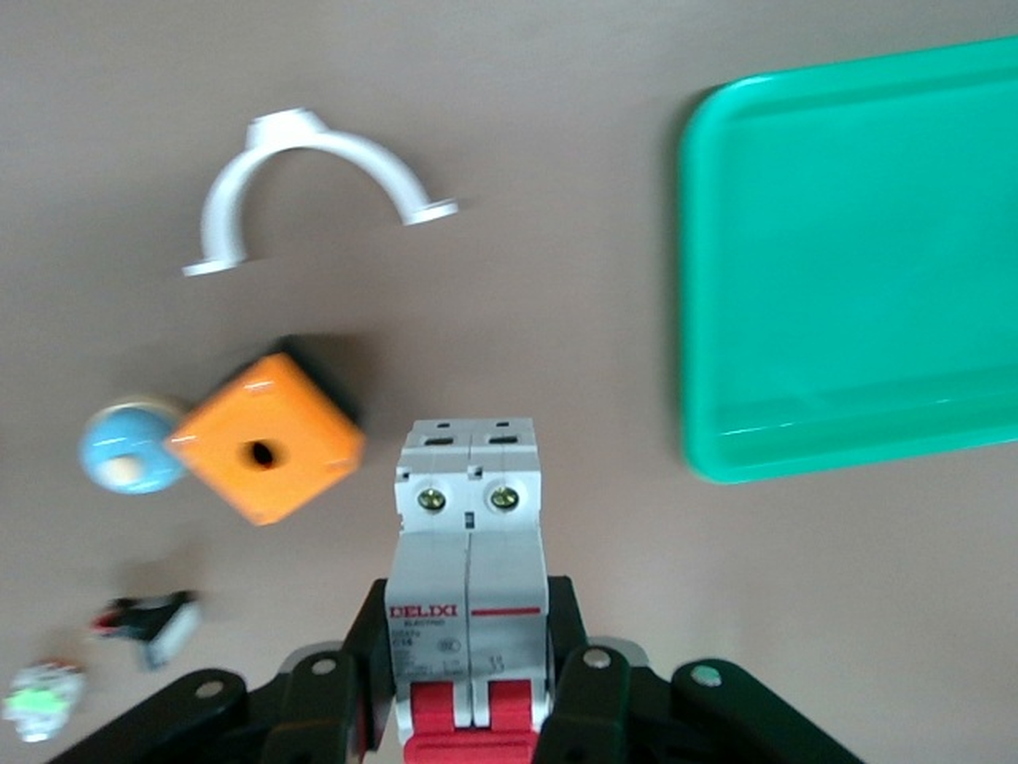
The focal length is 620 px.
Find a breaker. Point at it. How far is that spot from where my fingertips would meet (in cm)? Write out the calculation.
Where the fingertips would meet: at (472, 608), depth ≈ 16.4 cm
Breaker: at (468, 581), depth ≈ 13.8 cm
Forward = object depth − fingertip depth = 13.8 − 16.4 = -2.6 cm
Right of the fingertips ≈ 0.1 cm
Down from the fingertips ≈ -1.6 cm
Straight-line distance = √(forward² + right² + down²) = √((-2.6)² + 0.1² + (-1.6)²) = 3.1 cm
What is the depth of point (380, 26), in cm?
31.9
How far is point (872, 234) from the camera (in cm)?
39.0
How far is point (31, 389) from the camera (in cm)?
39.2
